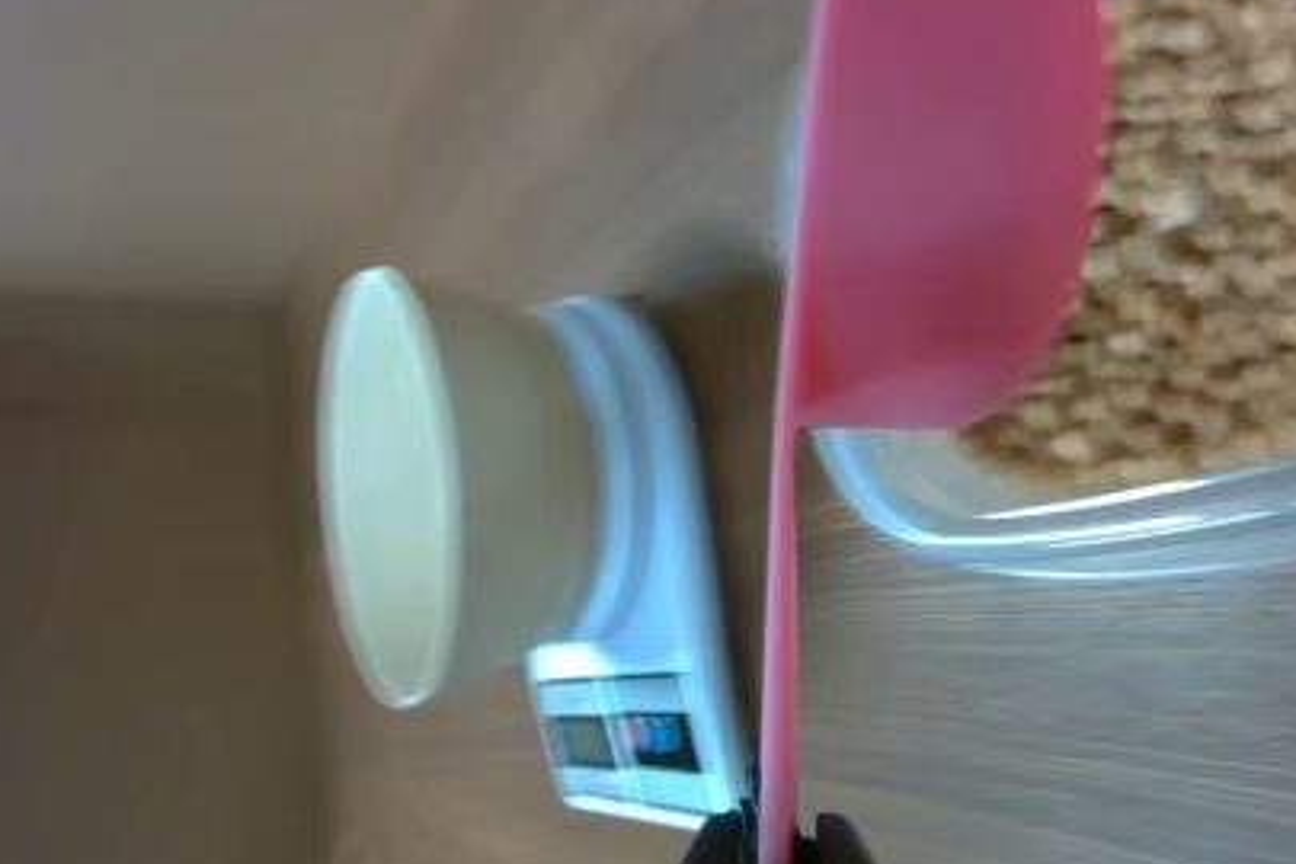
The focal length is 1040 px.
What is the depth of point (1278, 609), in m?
0.214
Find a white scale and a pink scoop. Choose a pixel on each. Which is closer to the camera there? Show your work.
White scale: at (635, 692), depth ≈ 41.2 cm
Pink scoop: at (955, 113), depth ≈ 10.6 cm
Comparison: 10.6 < 41.2
Closer to the camera: pink scoop
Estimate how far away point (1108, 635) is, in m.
0.250
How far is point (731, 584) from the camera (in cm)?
38.6
